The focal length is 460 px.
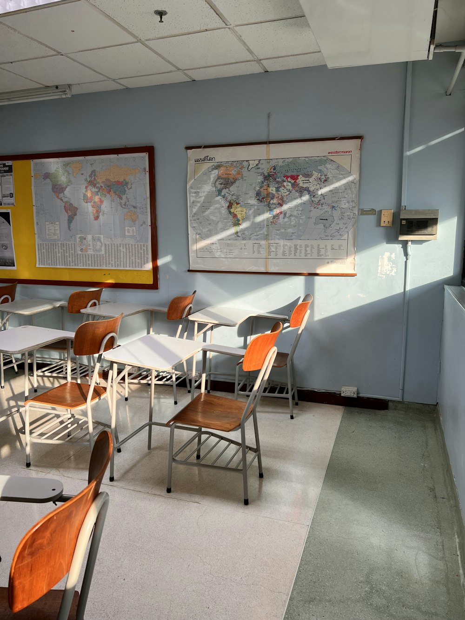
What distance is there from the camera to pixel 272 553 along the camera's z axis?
6.86ft

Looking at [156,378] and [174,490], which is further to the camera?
[156,378]

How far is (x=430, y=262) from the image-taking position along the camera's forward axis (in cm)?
357

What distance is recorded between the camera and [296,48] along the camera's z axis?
10.7 ft

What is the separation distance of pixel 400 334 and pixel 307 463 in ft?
4.67

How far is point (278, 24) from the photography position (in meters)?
2.90

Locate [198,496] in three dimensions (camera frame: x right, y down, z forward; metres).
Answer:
(-0.19, 1.03, 2.54)

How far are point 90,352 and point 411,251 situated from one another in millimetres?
2493

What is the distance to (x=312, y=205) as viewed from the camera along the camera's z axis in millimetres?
3809

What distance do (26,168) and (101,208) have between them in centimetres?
95

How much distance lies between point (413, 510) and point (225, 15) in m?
3.00

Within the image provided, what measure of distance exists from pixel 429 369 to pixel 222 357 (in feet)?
5.85

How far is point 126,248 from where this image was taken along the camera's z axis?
443 cm

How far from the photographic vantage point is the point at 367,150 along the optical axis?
142 inches

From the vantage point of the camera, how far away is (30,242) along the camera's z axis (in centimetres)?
479

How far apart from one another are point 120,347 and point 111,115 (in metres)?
2.59

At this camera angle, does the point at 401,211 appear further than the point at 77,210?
No

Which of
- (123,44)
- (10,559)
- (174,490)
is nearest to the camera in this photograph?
(10,559)

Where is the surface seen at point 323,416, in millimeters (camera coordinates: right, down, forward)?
(722, 849, 3662)

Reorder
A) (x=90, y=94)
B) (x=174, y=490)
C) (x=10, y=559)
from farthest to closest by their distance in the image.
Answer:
(x=90, y=94), (x=174, y=490), (x=10, y=559)

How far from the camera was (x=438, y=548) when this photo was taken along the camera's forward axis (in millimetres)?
2104

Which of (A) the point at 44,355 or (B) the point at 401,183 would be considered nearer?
(B) the point at 401,183

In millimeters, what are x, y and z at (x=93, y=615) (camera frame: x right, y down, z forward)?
(-526, 1153, 1740)
